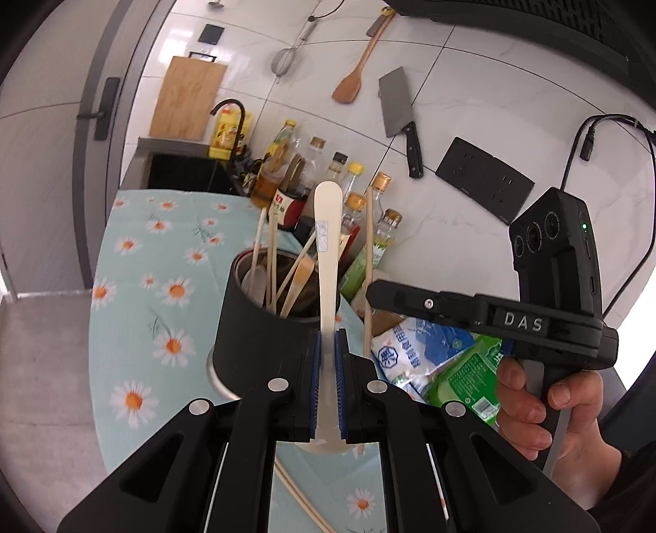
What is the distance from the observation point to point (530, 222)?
0.144 meters

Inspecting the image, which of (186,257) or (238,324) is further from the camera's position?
(186,257)

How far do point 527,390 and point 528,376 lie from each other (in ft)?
0.034

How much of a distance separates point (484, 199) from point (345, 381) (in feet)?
1.343

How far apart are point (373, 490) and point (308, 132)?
34.60 inches

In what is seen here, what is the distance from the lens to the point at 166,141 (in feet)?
2.608

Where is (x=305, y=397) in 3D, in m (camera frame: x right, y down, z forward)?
(-0.008, 0.040, 0.076)

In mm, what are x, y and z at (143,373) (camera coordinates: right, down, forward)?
(-225, 120, 228)

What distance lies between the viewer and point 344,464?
0.822 ft

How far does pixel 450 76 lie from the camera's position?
35.9cm

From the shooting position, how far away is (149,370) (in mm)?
236

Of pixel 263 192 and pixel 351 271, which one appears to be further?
pixel 263 192

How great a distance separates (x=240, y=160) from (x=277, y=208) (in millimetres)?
484

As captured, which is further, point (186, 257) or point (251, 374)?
point (186, 257)

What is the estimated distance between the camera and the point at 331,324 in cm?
12.5

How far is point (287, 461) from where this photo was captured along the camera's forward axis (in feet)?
0.754

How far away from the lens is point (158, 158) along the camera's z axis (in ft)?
2.529

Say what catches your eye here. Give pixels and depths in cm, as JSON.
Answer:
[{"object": "table", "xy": [156, 287], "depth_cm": 33.6}, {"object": "bottles", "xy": [351, 180], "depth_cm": 52.1}, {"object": "cup", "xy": [263, 320], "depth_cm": 19.2}, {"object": "cream spoon", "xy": [327, 263], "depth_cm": 12.9}]
